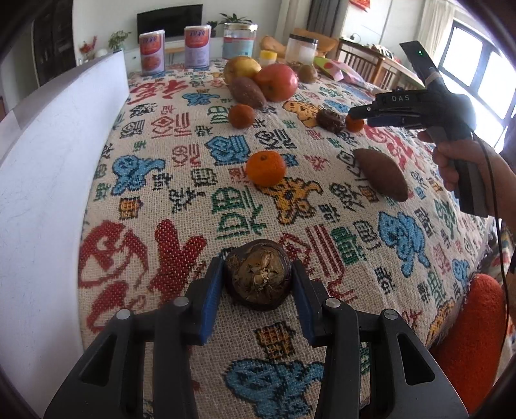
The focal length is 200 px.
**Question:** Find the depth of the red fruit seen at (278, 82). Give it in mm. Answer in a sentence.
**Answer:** The red fruit seen at (278, 82) appears at a camera distance of 244 mm.

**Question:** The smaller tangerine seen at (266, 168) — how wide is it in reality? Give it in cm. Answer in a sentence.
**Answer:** To grasp the smaller tangerine seen at (266, 168), the gripper must open about 3.3 cm.

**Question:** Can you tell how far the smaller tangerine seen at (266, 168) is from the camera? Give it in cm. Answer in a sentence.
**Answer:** The smaller tangerine seen at (266, 168) lies at roughly 15.6 cm from the camera.

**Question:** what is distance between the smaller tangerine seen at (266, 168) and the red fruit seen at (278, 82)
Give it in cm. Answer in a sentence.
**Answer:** The vector from the smaller tangerine seen at (266, 168) to the red fruit seen at (278, 82) has a length of 18.1 cm.

